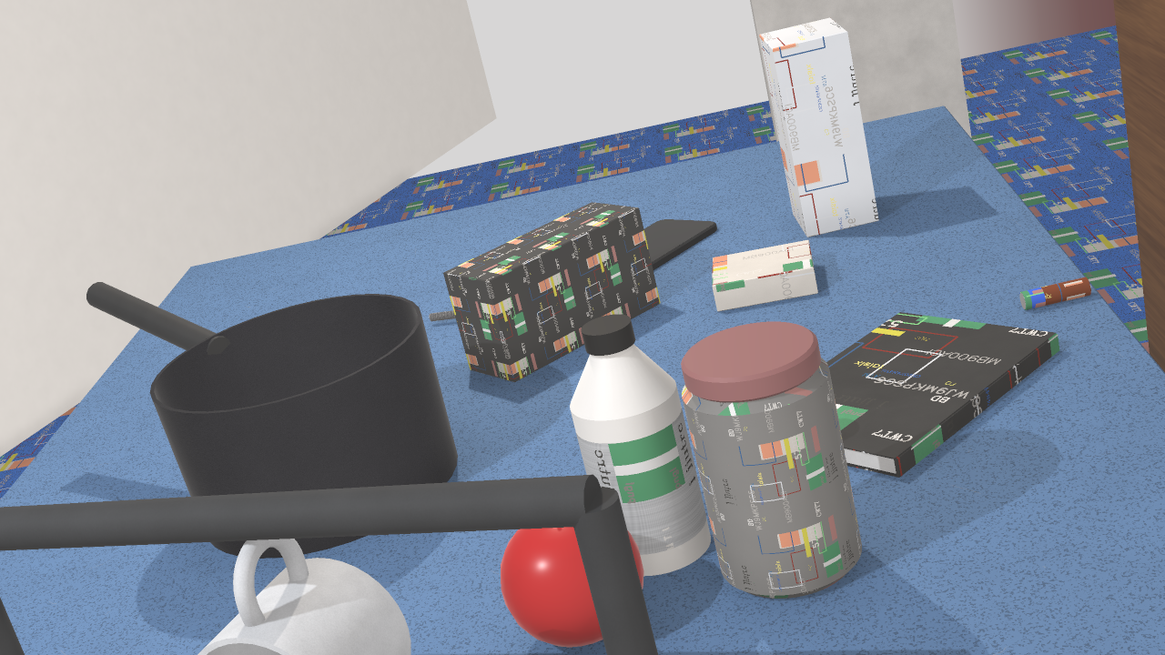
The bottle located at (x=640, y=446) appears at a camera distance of thirty-five inches.
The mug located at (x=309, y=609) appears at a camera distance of twenty-nine inches.
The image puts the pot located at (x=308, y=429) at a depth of forty inches.
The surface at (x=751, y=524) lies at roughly thirty-three inches from the camera.
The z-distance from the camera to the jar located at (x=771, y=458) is thirty-two inches.
